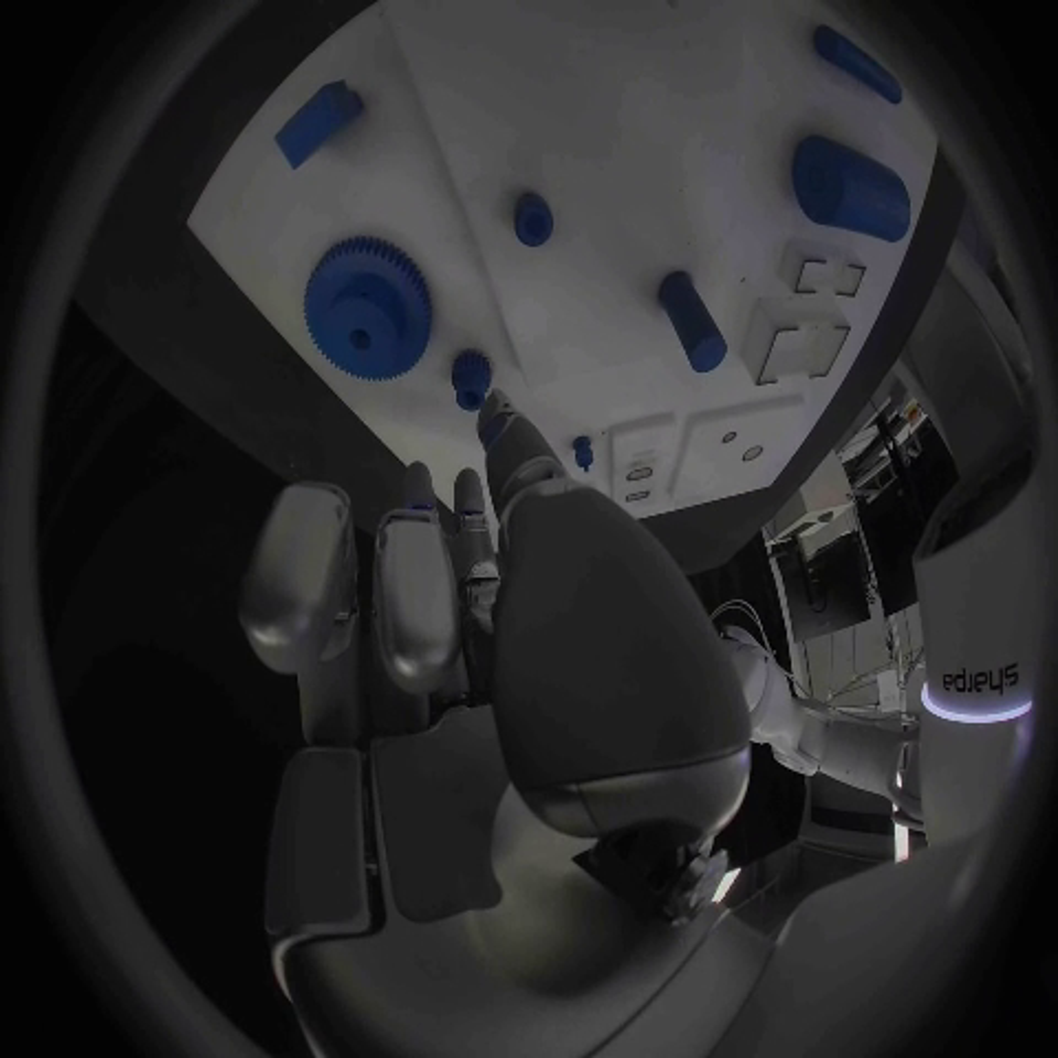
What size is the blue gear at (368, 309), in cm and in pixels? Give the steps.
True size: about 5.8 cm
Opposite edges: (368, 236), (368, 380)
Size in the image = 380 - 236 = 144 px
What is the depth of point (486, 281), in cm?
12.0
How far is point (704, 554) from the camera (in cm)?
53.3
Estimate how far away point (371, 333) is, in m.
0.11
